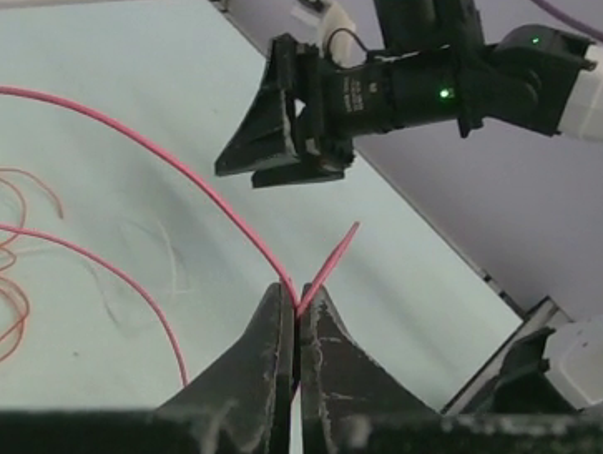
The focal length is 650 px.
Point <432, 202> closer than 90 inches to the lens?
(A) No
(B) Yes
(B)
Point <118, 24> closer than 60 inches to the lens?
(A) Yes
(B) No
(A)
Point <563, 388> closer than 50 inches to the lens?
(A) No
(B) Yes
(B)
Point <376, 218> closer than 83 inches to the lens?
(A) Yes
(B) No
(A)
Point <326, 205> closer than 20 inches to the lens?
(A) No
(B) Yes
(A)
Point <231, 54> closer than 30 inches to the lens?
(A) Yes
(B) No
(B)
